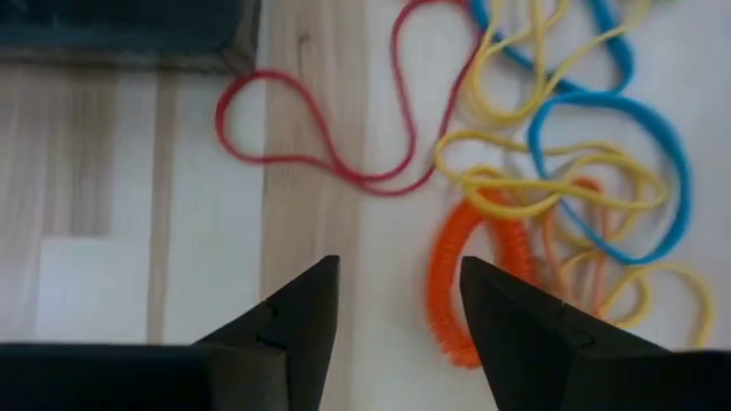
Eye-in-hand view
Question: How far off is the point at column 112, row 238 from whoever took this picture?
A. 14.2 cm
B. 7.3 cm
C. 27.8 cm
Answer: A

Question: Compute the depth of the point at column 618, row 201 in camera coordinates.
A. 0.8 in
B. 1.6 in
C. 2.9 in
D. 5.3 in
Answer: D

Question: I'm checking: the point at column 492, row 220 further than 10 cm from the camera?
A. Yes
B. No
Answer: A

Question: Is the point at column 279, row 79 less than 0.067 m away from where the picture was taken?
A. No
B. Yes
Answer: A

